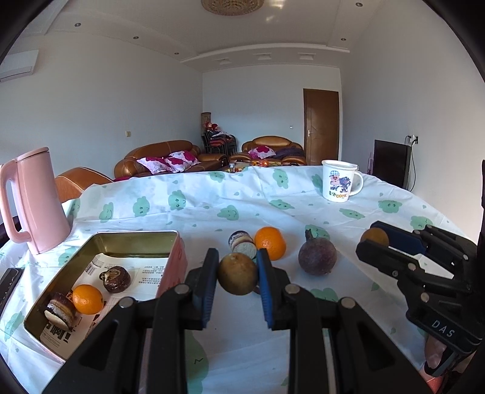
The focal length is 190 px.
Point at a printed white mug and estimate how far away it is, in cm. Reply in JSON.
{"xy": [339, 179], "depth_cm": 40.5}
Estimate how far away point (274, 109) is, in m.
3.94
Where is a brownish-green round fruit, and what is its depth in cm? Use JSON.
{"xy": [236, 271], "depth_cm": 10.0}
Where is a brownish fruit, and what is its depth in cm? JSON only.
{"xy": [317, 255], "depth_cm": 19.2}
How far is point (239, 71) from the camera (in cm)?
379.4
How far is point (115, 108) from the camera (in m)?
2.07
